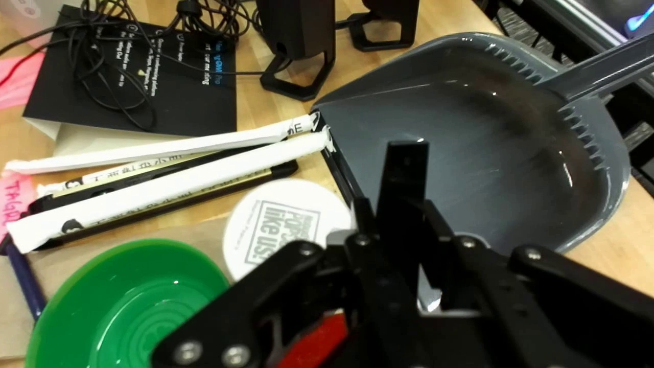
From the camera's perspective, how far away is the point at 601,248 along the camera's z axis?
313mm

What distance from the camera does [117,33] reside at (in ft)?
1.25

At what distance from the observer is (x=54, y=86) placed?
323mm

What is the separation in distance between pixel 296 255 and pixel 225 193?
22.8 cm

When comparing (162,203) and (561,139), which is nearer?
(162,203)

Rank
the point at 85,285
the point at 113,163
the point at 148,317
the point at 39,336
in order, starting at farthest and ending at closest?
the point at 113,163 > the point at 148,317 > the point at 85,285 > the point at 39,336

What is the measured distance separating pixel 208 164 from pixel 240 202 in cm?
9.7

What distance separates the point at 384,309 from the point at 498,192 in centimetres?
27.9

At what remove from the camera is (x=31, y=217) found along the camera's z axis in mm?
282

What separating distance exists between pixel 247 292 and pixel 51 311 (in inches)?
8.03

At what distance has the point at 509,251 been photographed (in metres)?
0.30

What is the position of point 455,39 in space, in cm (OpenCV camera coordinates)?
(11.6, -13.2, 34.1)

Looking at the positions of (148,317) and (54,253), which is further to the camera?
(54,253)

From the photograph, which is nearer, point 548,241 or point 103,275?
point 103,275

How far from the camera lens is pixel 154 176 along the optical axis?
321 millimetres

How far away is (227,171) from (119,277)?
10.9cm

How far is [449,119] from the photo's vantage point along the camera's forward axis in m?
0.37

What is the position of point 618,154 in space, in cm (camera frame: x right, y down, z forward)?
(20.6, -2.1, 26.5)

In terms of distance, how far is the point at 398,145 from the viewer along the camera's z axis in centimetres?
14.9

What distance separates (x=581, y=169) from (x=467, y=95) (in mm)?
134

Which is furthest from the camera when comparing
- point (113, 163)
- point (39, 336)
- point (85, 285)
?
point (113, 163)

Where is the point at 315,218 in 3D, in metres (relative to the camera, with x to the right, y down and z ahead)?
(-0.007, 0.021, 0.228)

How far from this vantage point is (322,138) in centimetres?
32.7
